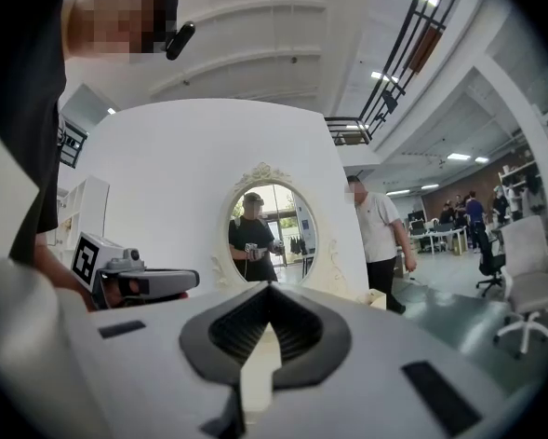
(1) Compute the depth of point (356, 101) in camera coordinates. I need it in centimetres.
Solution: Approx. 307.8 cm
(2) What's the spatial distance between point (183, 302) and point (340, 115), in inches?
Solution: Approx. 200.8 in
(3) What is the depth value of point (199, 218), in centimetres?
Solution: Approx. 69.7 cm
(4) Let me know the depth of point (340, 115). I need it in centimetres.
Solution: Approx. 342.3 cm
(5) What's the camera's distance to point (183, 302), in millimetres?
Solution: Approx. 67 mm
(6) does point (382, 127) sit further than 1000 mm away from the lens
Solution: Yep
